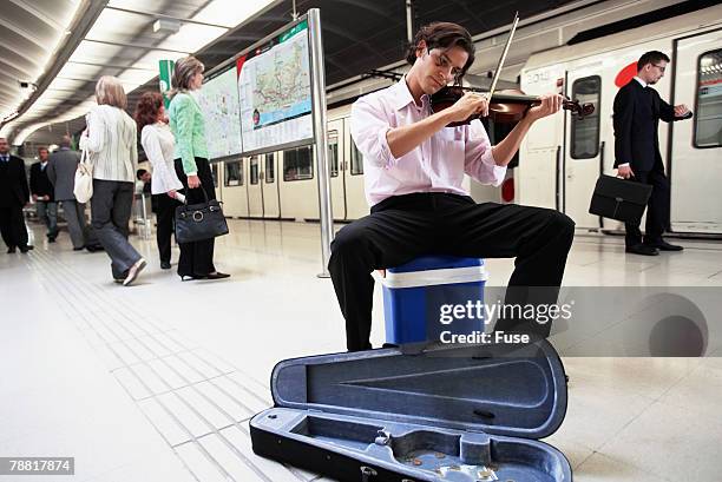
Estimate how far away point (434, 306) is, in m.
1.42
